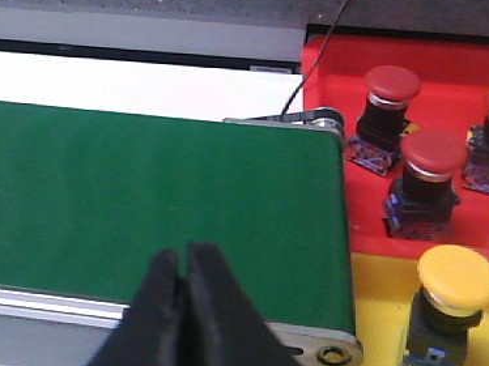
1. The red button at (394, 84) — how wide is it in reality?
Roughly 3.5 centimetres
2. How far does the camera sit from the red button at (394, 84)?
Roughly 44.3 centimetres
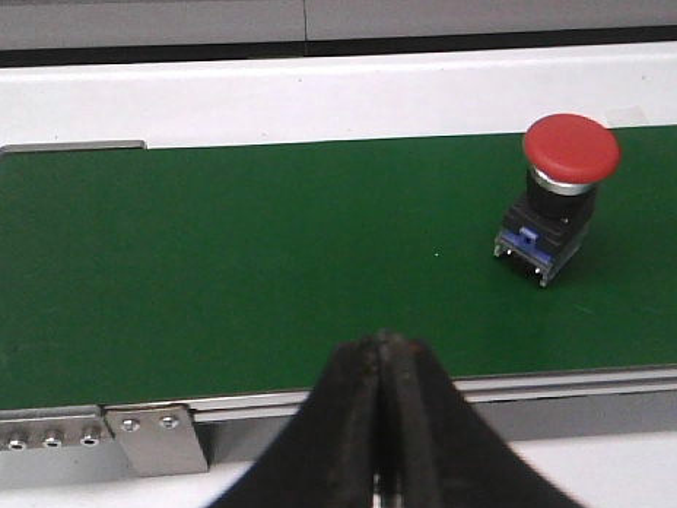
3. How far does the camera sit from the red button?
Roughly 28.9 centimetres
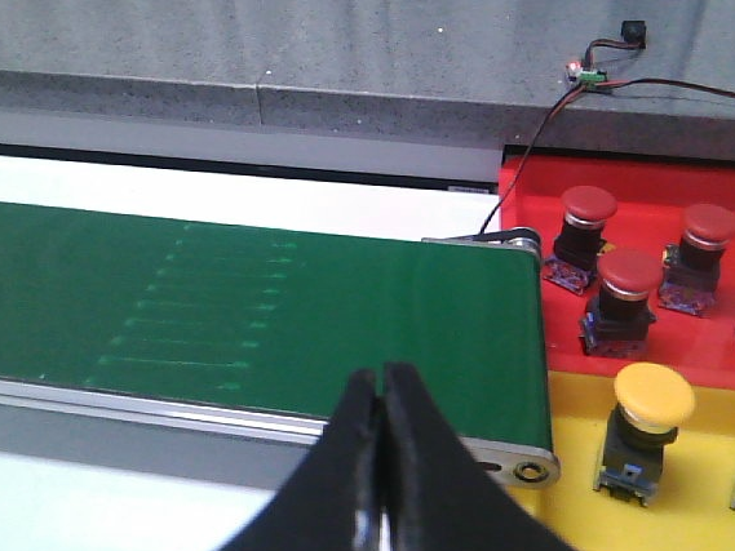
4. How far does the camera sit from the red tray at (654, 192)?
Roughly 56.8 centimetres
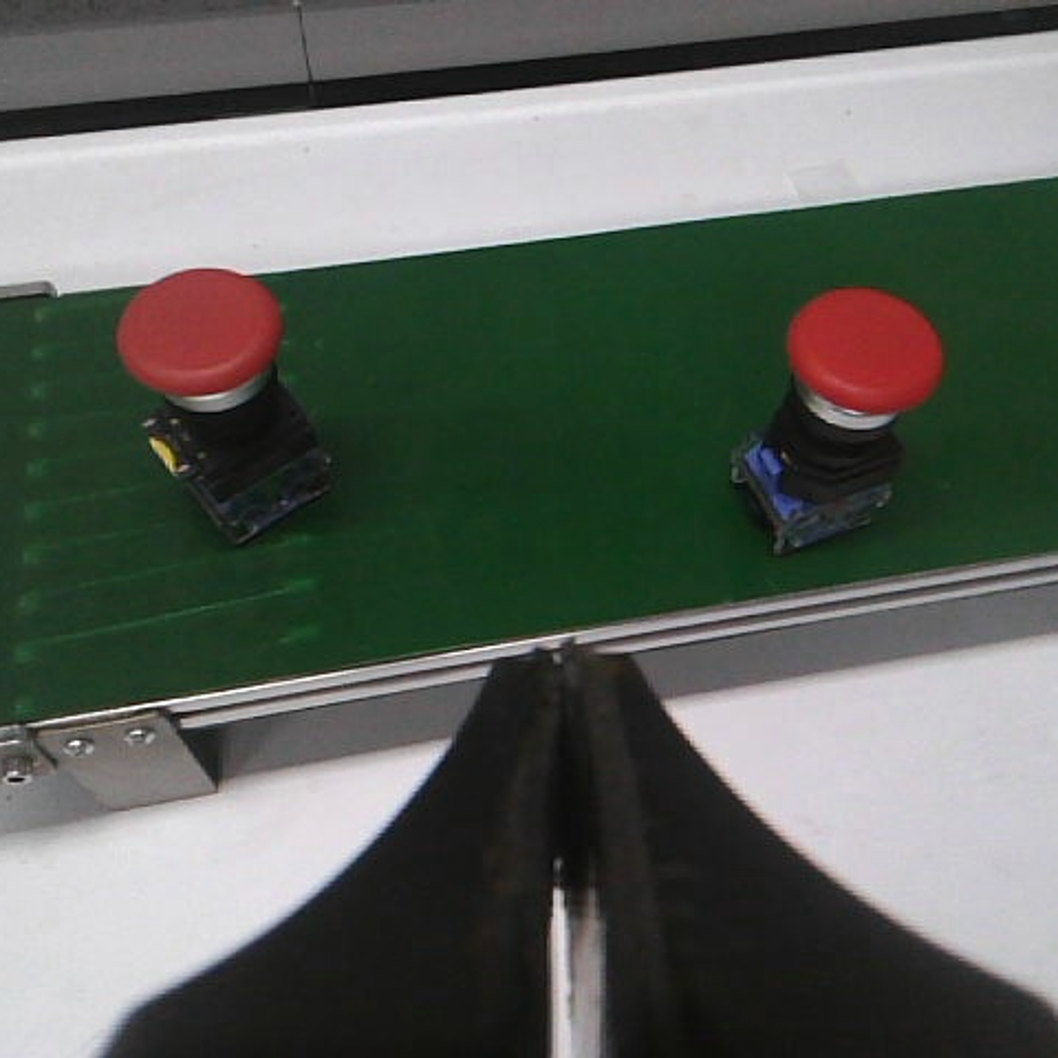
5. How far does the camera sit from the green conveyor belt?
Roughly 34.2 centimetres
